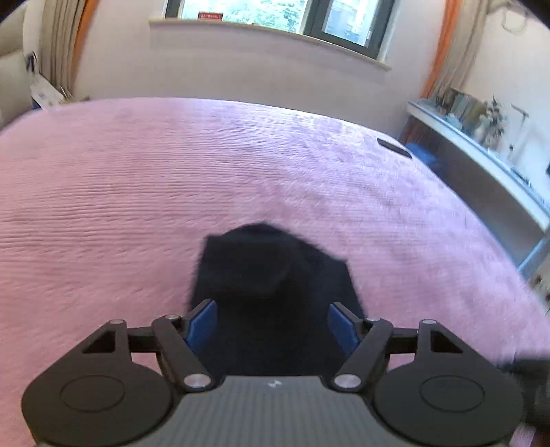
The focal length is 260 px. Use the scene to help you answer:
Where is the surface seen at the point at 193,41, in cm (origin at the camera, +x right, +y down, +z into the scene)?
(-46.9, -117.4, 109.5)

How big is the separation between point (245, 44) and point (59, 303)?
1583 millimetres

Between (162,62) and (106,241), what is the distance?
141.7cm

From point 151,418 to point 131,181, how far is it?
1.470 ft

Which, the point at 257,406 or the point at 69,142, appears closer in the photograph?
the point at 257,406

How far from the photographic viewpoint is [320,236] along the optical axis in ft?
1.31

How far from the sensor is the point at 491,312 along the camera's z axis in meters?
0.35

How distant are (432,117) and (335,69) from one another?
0.74 metres

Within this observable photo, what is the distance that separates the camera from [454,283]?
390 mm

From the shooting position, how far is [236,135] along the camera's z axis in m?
0.63

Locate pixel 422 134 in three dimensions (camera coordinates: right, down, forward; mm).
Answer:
(1192, -873, 1684)

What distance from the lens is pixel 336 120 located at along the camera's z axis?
3.313 ft

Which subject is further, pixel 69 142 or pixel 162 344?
pixel 69 142

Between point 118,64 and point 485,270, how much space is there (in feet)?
6.30

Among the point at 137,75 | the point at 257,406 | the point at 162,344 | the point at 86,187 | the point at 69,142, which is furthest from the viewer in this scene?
the point at 137,75

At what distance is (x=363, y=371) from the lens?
0.207ft

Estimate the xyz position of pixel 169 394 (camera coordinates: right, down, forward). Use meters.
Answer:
(-0.026, 0.038, 0.052)

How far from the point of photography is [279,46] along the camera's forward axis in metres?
1.23

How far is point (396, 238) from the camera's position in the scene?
0.44 m

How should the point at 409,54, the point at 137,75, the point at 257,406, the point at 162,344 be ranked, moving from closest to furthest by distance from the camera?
1. the point at 257,406
2. the point at 162,344
3. the point at 137,75
4. the point at 409,54

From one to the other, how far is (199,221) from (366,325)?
12.29 inches

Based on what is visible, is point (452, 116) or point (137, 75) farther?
point (452, 116)

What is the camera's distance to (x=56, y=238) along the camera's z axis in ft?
0.89
